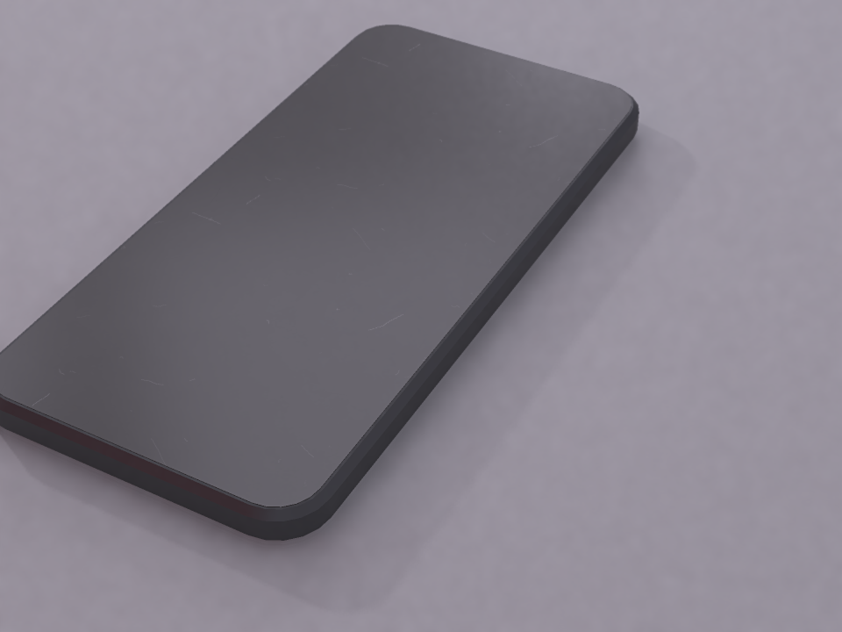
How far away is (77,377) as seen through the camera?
1.013 feet

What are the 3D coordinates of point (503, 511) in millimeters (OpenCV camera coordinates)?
(15, 36, 294)

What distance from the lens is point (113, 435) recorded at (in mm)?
297

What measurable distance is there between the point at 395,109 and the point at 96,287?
9.0cm

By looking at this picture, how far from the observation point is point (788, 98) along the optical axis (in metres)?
0.398

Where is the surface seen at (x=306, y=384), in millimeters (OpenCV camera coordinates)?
(-22, 13, 307)

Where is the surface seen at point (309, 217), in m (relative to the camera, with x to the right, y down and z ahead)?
(-0.024, -0.021, 0.348)

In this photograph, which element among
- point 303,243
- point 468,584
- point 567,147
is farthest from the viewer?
point 567,147

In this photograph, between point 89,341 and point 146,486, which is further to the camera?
point 89,341

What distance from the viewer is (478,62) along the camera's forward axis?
1.297ft

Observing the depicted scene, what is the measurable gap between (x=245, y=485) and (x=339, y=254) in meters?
0.068

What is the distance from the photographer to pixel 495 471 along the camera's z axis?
301mm

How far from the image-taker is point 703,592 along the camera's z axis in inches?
10.99

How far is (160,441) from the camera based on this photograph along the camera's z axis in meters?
0.296

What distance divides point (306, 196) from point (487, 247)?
43mm

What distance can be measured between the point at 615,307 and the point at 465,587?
0.082 m

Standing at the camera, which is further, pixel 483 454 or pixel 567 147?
pixel 567 147

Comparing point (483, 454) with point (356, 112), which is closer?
point (483, 454)

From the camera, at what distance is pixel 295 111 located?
379 millimetres

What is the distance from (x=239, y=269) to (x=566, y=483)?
0.084 m

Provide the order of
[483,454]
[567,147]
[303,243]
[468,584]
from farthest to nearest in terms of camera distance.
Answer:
[567,147] > [303,243] > [483,454] > [468,584]

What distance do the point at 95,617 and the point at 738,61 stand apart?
22.7cm

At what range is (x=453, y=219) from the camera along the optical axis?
347mm
